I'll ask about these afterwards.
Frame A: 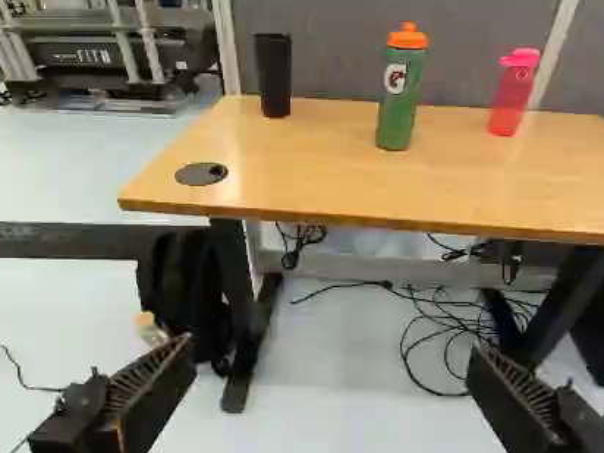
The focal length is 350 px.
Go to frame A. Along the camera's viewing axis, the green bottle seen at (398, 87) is 0.657 m out.
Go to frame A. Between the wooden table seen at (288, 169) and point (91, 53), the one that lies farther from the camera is point (91, 53).
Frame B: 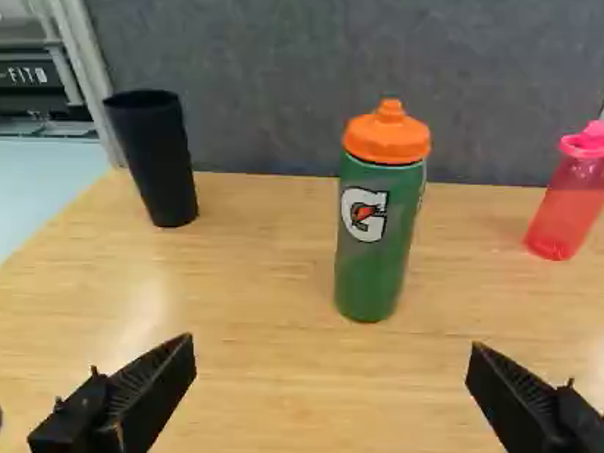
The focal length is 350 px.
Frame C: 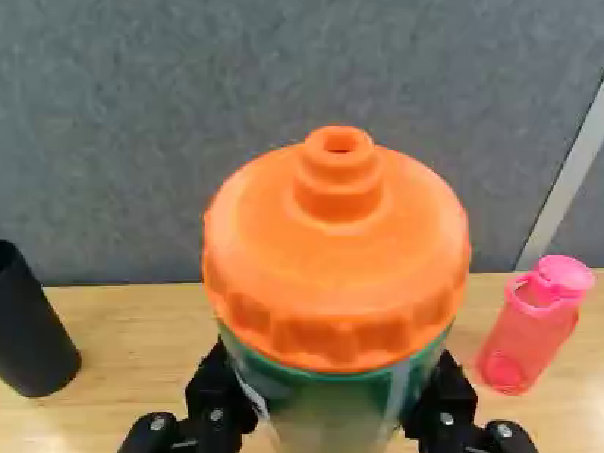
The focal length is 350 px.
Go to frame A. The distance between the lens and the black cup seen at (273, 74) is 0.826 m.
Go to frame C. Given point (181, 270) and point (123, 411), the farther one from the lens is point (181, 270).
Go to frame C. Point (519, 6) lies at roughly 0.372 m from the camera.
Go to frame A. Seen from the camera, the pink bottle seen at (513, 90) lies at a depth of 0.744 m.
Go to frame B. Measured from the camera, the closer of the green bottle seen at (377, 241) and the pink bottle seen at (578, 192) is the green bottle.
